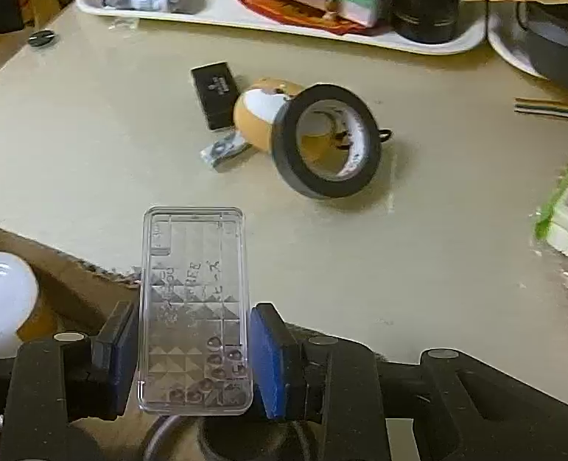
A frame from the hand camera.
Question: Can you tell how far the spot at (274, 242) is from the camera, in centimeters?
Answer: About 34.3 cm

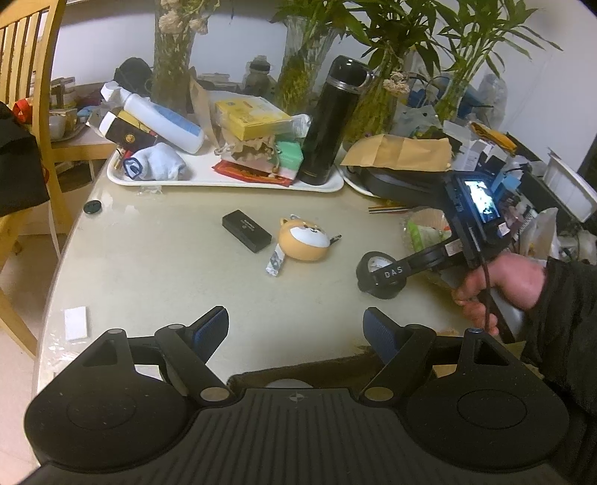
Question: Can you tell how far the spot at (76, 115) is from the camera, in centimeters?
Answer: About 58.6 cm

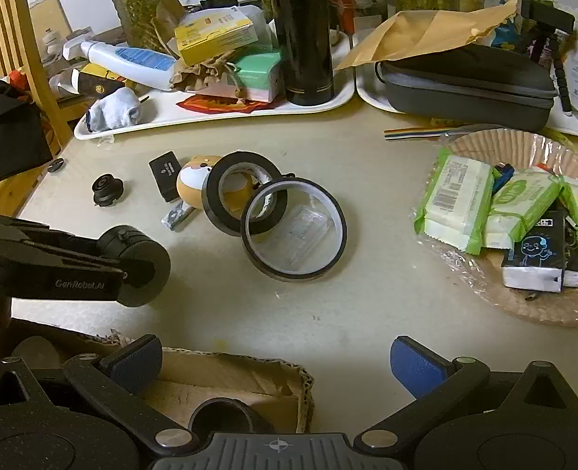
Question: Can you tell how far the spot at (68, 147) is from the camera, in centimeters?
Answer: About 47.4 cm

